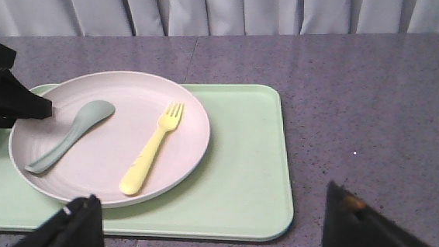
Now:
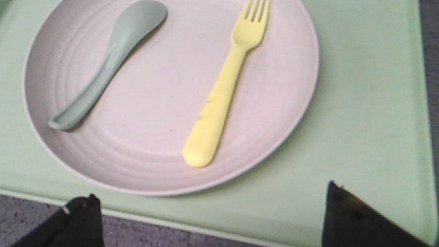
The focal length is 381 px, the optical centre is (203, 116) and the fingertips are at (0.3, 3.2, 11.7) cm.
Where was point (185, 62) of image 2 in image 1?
[125, 137]
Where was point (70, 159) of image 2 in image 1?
[43, 189]
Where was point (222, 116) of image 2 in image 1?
[148, 164]
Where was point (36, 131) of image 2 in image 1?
[20, 171]
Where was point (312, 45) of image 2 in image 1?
[206, 128]
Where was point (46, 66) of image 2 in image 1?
[25, 135]
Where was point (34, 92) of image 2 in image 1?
[16, 149]
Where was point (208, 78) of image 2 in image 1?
[140, 146]
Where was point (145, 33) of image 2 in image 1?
[98, 119]
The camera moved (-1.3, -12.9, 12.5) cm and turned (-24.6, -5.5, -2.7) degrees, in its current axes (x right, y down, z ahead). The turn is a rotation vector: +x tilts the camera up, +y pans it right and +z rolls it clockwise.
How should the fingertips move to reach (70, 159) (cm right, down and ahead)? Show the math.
Match in image 1: (43, 189)
Lens distortion: small
Without the rotation = (43, 189) rotated by (24.6, 5.5, 2.7) degrees = (84, 16)
Shift in y = 16 − 159 = -143 px
Pixels from centre = 16 − 116 = -100 px
Depth = (focal length × move down − pixels from centre × move ahead) / shift = (381 × (-12.9) − (-100) × 12.5) / (-143) = (-4914.9 − (-1250)) / (-143) = -3664.9 / (-143) = 25.6 cm
Right of the camera = (x − centre x) × depth / focal length = (70 − 203) × 25.6 / 381 = -8.9 cm
Down from the camera = (y − centre y) × depth / focal length = (159 − 116) × 25.6 / 381 = 2.9 cm
From the fingertips = (right, down, depth) − fingertips = (-8.9, 2.9, 25.6) − (0.3, 3.2, 11.7) = (-9.2, -0.3, 13.9) cm
Is that point where the fingertips would close? no
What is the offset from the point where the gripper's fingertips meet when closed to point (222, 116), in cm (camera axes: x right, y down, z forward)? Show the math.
Match in image 1: (148, 164)
Lens distortion: small
Without the rotation = (148, 164) rotated by (24.6, 5.5, 2.7) degrees = (186, -5)
Shift in y = -5 − 116 = -121 px
Pixels from centre = -5 − 116 = -121 px
Depth = (focal length × move down − pixels from centre × move ahead) / shift = (381 × (-12.9) − (-121) × 12.5) / (-121) = (-4914.9 − (-1512.5)) / (-121) = -3402.4 / (-121) = 28.1 cm
Right of the camera = (x − centre x) × depth / focal length = (222 − 203) × 28.1 / 381 = 1.4 cm
Down from the camera = (y − centre y) × depth / focal length = (116 − 116) × 28.1 / 381 = 0.0 cm
From the fingertips = (right, down, depth) − fingertips = (1.4, 0.0, 28.1) − (0.3, 3.2, 11.7) = (1.1, -3.2, 16.4) cm
Is that point where the fingertips would close? no
